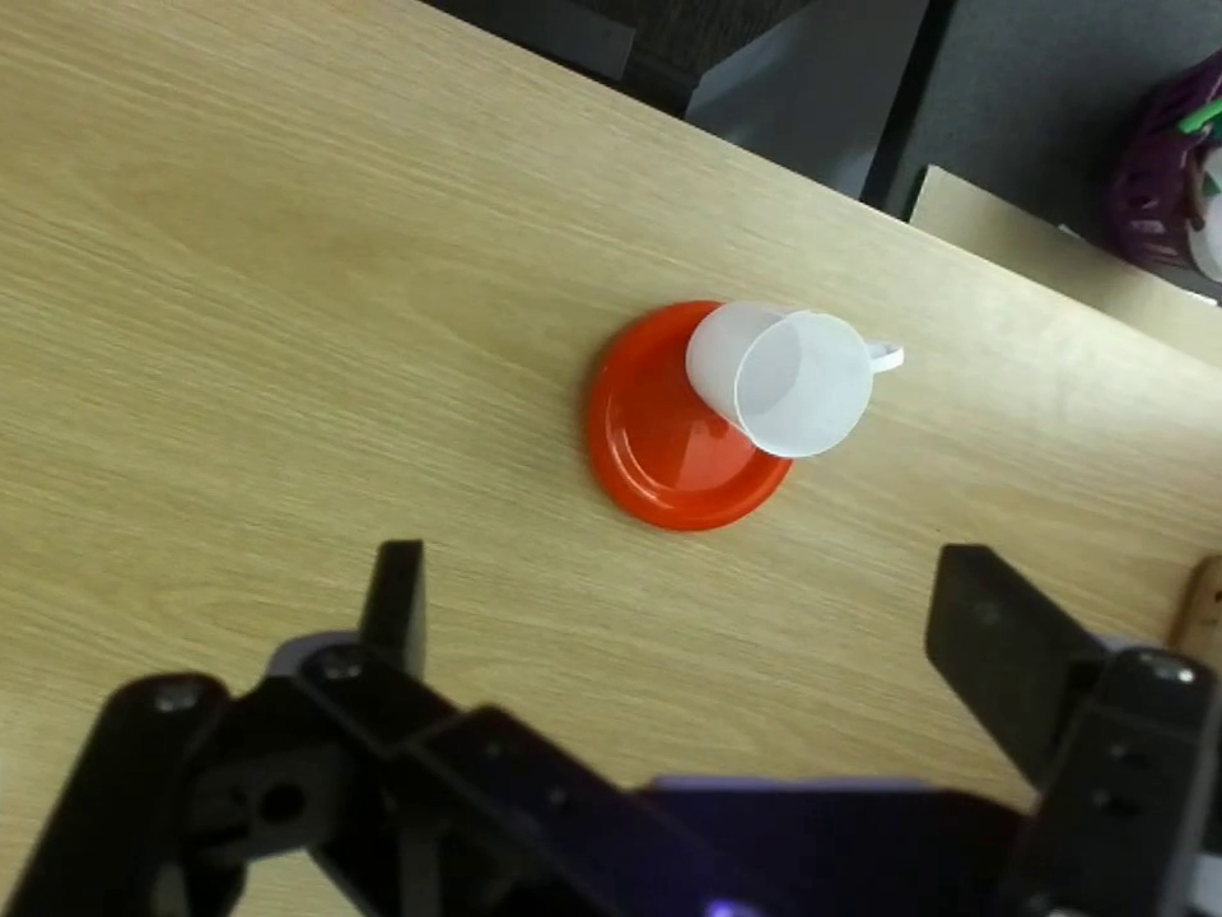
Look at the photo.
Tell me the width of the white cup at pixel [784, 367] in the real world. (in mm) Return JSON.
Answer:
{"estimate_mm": 71}
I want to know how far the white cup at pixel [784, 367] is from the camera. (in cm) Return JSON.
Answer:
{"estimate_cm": 47.2}
